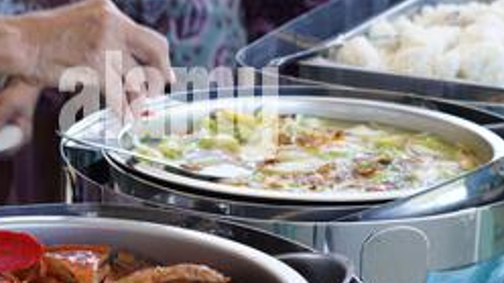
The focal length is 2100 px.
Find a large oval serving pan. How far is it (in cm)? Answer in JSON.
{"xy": [313, 108], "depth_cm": 201.2}
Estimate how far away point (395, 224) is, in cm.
167.9
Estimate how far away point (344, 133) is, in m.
1.964
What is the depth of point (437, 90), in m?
2.064
